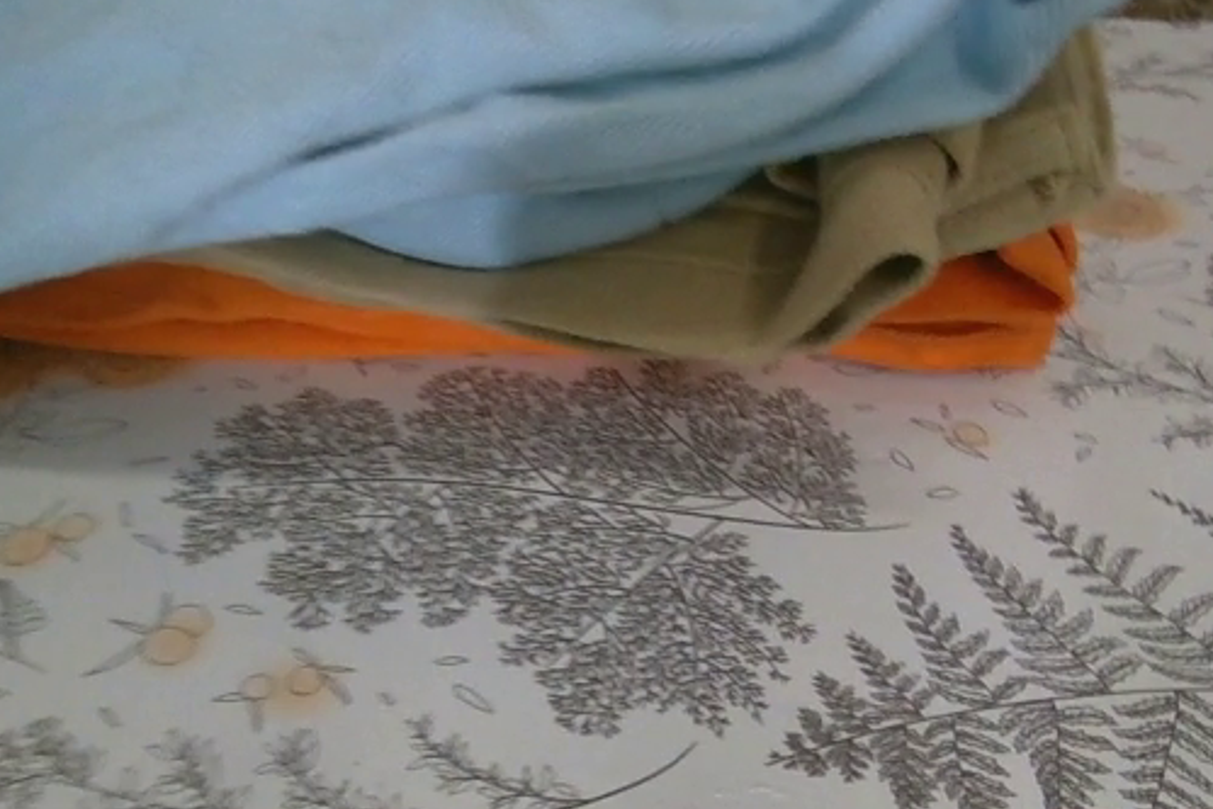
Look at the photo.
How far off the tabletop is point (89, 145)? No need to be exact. ~8 cm.
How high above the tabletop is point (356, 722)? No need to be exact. ~0 cm.
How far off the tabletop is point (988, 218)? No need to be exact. ~5 cm.
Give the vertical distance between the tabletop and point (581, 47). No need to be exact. ~9 cm.
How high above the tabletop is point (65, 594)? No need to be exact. ~0 cm.
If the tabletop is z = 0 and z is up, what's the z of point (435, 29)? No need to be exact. ~10 cm.
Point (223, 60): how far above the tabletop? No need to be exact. ~9 cm.
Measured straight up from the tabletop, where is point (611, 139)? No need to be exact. ~8 cm.
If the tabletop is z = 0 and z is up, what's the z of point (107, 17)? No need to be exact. ~9 cm.
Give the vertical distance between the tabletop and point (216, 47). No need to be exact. ~9 cm.
